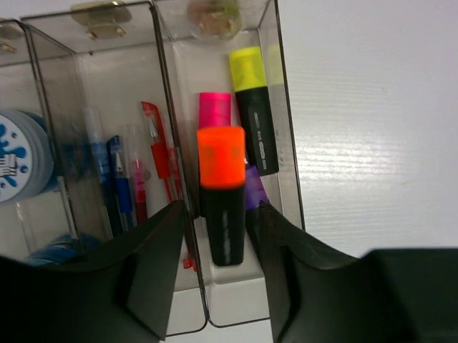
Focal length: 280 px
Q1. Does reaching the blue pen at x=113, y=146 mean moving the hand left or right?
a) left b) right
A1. a

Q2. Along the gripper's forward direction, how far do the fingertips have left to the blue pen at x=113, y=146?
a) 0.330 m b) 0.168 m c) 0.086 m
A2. c

